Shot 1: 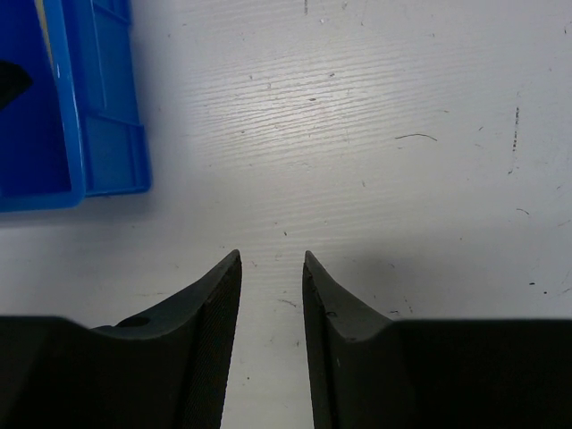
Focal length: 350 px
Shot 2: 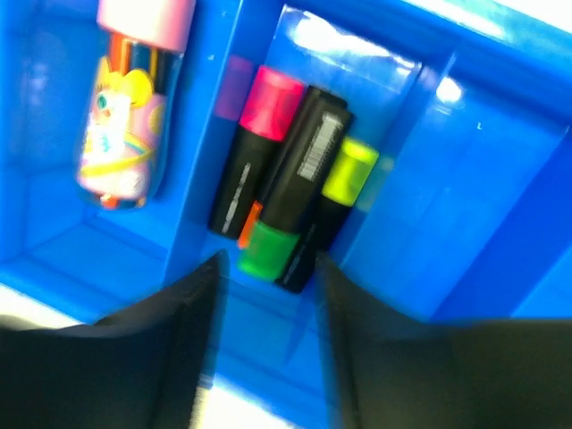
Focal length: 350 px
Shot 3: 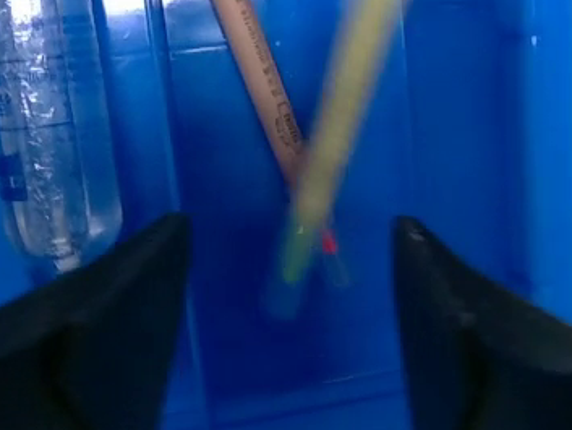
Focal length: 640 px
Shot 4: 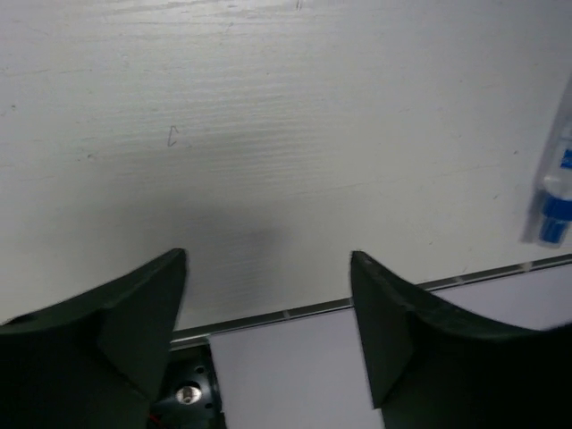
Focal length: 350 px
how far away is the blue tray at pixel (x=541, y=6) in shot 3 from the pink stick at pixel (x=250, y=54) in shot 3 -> Close to 9.3 centimeters.
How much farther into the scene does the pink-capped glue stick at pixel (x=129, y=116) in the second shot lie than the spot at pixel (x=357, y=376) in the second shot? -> Around 10.3 centimeters deeper.
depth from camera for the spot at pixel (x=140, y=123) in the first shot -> Its depth is about 29.1 centimeters.
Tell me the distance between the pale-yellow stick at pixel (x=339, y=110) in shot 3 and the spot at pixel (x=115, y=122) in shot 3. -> I'd say 7.3 centimeters.
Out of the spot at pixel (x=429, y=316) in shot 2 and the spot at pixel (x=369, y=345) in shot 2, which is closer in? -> It's the spot at pixel (x=369, y=345) in shot 2.
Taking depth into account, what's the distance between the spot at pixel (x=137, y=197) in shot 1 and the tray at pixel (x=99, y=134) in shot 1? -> approx 8.7 centimeters
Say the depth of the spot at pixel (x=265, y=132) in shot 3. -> 21.0 centimeters, roughly.
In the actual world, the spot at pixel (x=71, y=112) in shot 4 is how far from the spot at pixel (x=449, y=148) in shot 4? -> It's about 23.6 centimeters.
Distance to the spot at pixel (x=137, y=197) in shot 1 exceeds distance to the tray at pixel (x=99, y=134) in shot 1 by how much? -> The spot at pixel (x=137, y=197) in shot 1 is 7.9 centimeters farther back.
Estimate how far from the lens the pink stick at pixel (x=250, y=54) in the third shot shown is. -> Approximately 19.9 centimeters.
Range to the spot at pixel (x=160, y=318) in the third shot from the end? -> Maybe 7.8 centimeters.
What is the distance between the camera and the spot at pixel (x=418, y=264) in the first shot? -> Maybe 26.3 centimeters.
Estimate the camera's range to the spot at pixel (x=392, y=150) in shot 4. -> The spot at pixel (x=392, y=150) in shot 4 sits about 23.3 centimeters away.
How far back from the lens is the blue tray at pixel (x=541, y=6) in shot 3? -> Estimated at 13.5 centimeters.
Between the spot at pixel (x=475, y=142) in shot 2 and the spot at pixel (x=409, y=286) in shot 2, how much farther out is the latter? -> I'd say 4.0 centimeters.
